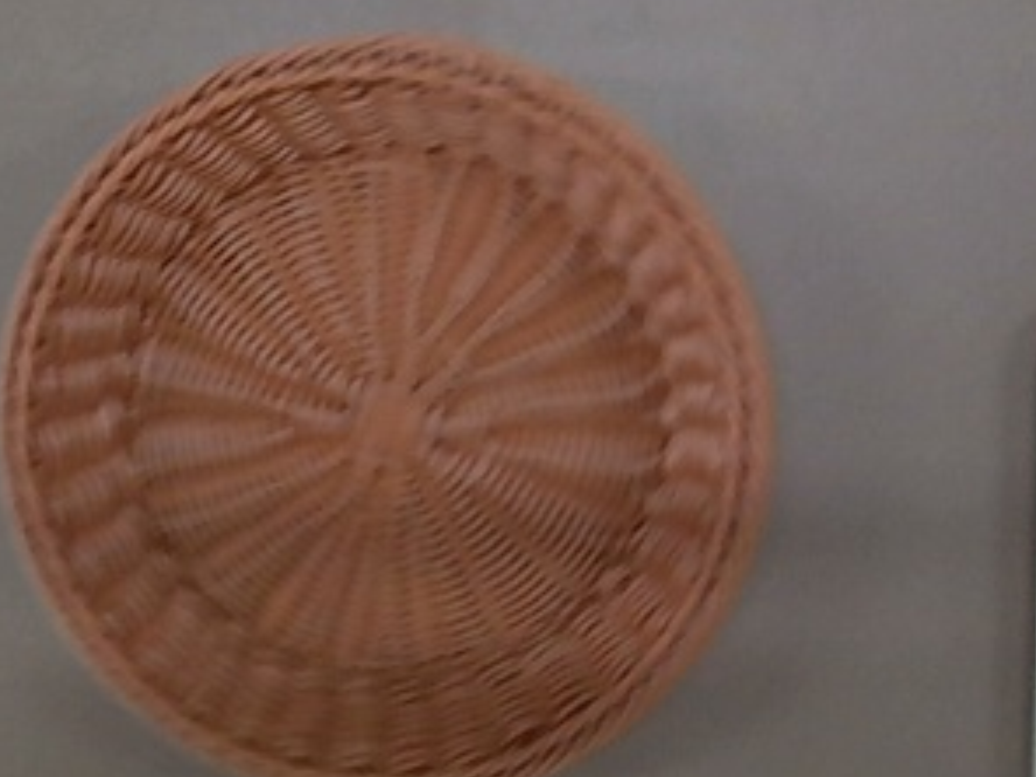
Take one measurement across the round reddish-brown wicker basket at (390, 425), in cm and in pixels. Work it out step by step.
Real span ≈ 28.8 cm
Edge pixels: (1, 420), (768, 420)
Span in pixels = 768 − 1 = 767 px
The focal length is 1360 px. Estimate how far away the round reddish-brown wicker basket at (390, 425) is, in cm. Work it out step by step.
Distance = focal length × real span ÷ span in pixels = 1360 × 28.8 ÷ 767 = 51.1 cm
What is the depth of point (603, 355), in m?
0.545
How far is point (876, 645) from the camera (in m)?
0.576
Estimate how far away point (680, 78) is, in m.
0.541
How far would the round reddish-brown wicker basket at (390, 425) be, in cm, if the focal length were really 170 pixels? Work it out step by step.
Distance = focal length × real span ÷ span in pixels = 170 × 28.8 ÷ 767 = 6.4 cm
